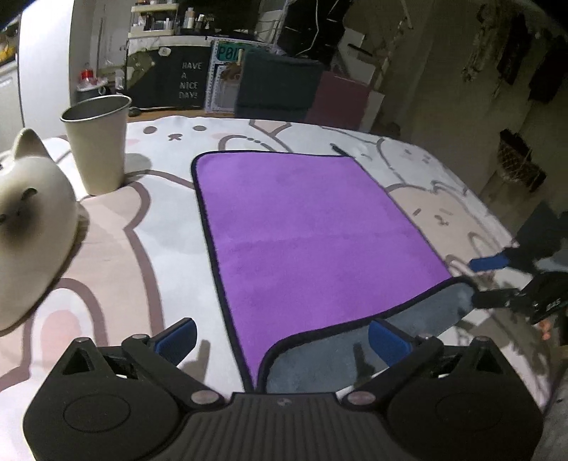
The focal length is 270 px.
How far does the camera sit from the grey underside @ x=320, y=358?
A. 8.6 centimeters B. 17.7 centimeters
B. 17.7 centimeters
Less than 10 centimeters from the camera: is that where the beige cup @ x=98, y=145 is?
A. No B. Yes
A. No
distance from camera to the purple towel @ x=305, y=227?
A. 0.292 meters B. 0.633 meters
A. 0.292 meters
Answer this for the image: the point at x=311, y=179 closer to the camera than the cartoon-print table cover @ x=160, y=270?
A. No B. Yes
A. No
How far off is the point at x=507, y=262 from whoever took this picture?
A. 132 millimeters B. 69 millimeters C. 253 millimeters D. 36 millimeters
C. 253 millimeters
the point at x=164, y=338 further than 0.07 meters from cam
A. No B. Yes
B. Yes
